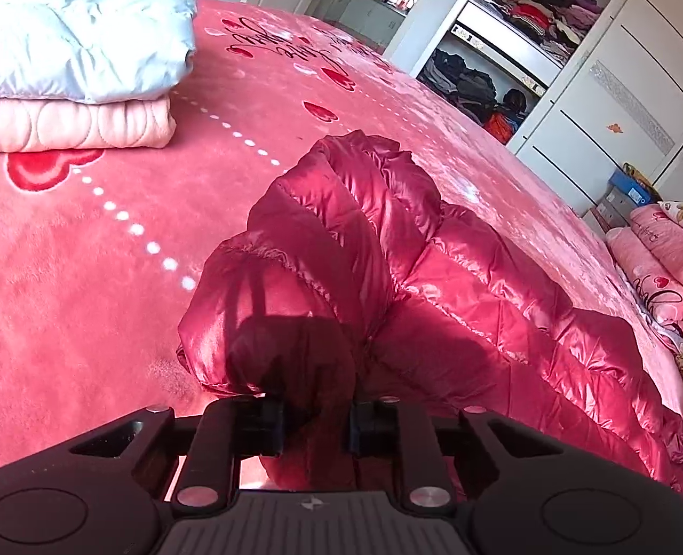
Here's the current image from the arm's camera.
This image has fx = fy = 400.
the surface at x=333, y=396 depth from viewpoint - 12.0 cm
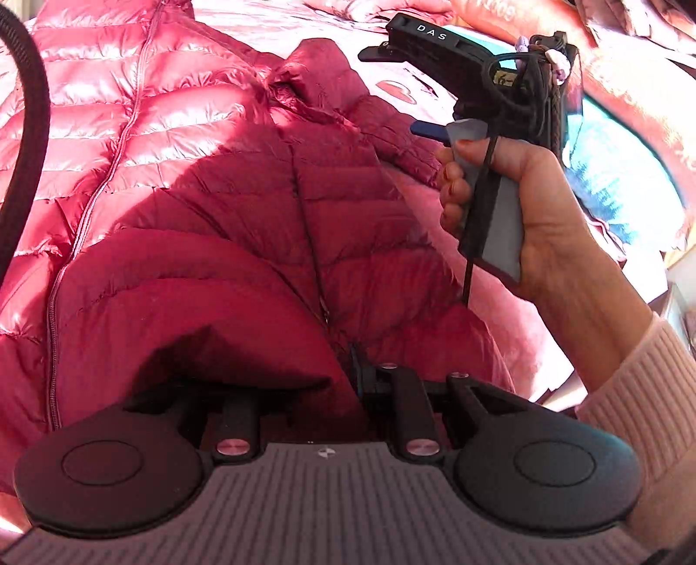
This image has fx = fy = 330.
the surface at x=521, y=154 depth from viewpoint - 13.0 cm
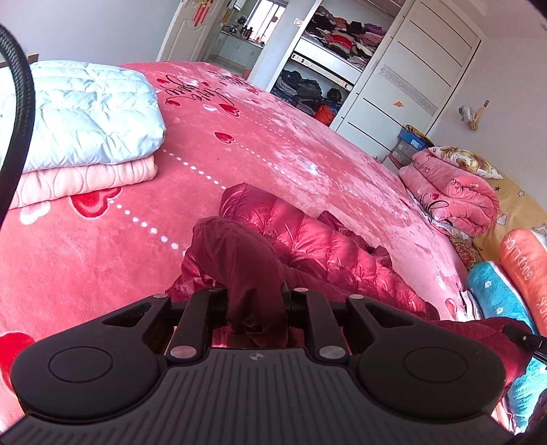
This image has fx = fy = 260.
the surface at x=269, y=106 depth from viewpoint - 109.2 cm
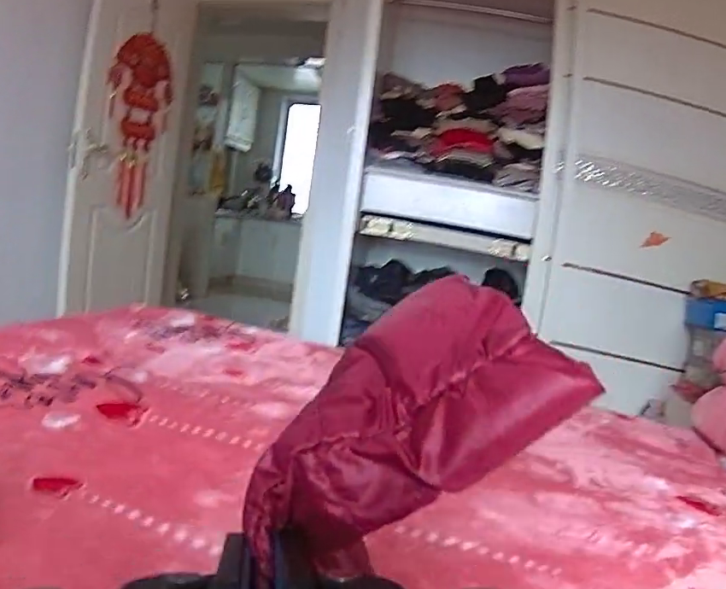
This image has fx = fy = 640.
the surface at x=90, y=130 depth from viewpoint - 233.8 cm
